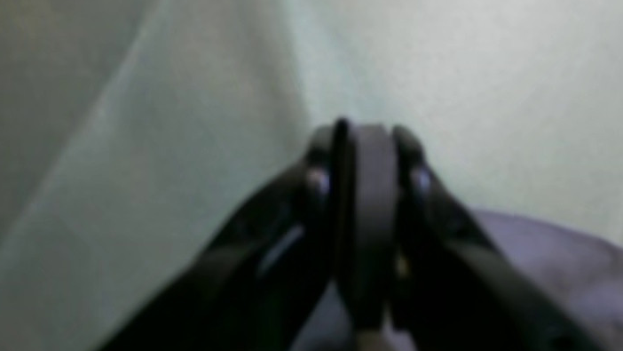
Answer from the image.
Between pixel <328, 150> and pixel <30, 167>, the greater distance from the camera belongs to pixel <30, 167>.
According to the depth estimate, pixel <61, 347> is 189 mm from the camera.
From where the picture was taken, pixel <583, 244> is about 210 mm away.
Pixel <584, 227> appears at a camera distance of 216 mm.
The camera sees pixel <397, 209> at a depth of 97 mm.
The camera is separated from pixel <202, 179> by 210 mm.
